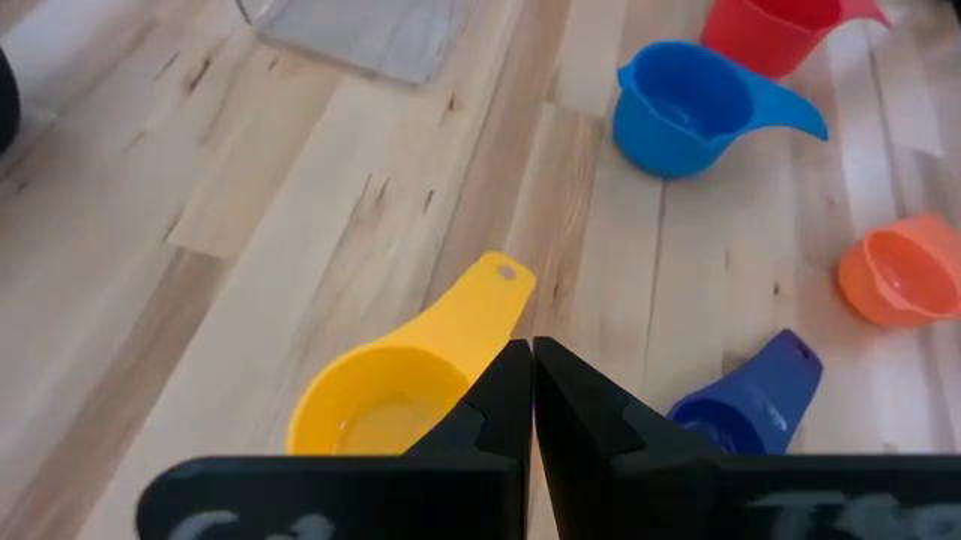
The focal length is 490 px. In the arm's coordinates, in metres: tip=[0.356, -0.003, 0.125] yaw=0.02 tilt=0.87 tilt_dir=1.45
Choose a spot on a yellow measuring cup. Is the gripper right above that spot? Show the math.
Yellow measuring cup: at (388, 389)
Spot straight below the gripper: (461, 456)
Gap right in the picture ~ -0.036 m
Gap up in the picture ~ 0.025 m
Picture right, in the arm's axes = (cos(yaw), sin(yaw)) = (cos(0.02), sin(0.02)) = (1.000, 0.020)
Picture up, in the arm's axes = (-sin(yaw), cos(yaw)) = (-0.020, 1.000)
Move = gap right * picture right + gap up * picture up = -0.036 * (1.000, 0.020) + 0.025 * (-0.020, 1.000) = (-0.036, 0.024) m
Target = tip + move = (0.356, -0.003) + (-0.036, 0.024) = (0.320, 0.021) m
Distance to move = sqrt((-0.036)**2 + 0.024**2) = 0.043 m
Lined up (within 0.02 m)? 0.043 >= 0.02, so no
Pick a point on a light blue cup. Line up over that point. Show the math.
Light blue cup: at (695, 99)
Spot straight below the gripper: (461, 456)
Gap right in the picture ~ 0.152 m
Gap up in the picture ~ 0.228 m
Picture right, in the arm's axes = (cos(yaw), sin(yaw)) = (cos(0.02), sin(0.02)) = (1.000, 0.020)
Picture up, in the arm's axes = (-sin(yaw), cos(yaw)) = (-0.020, 1.000)
Move = gap right * picture right + gap up * picture up = 0.152 * (1.000, 0.020) + 0.228 * (-0.020, 1.000) = (0.147, 0.231) m
Target = tip + move = (0.356, -0.003) + (0.147, 0.231) = (0.503, 0.228) m
Distance to move = sqrt(0.147**2 + 0.231**2) = 0.274 m
Lined up before moving (within 0.02 m)? 0.274 >= 0.02, so no
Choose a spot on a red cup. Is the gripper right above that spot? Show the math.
Red cup: at (766, 32)
Spot straight below the gripper: (461, 456)
Gap right in the picture ~ 0.203 m
Gap up in the picture ~ 0.276 m
Picture right, in the arm's axes = (cos(yaw), sin(yaw)) = (cos(0.02), sin(0.02)) = (1.000, 0.020)
Picture up, in the arm's axes = (-sin(yaw), cos(yaw)) = (-0.020, 1.000)
Move = gap right * picture right + gap up * picture up = 0.203 * (1.000, 0.020) + 0.276 * (-0.020, 1.000) = (0.197, 0.280) m
Target = tip + move = (0.356, -0.003) + (0.197, 0.280) = (0.553, 0.277) m
Distance to move = sqrt(0.197**2 + 0.280**2) = 0.342 m
Lined up (within 0.02 m)? 0.342 >= 0.02, so no
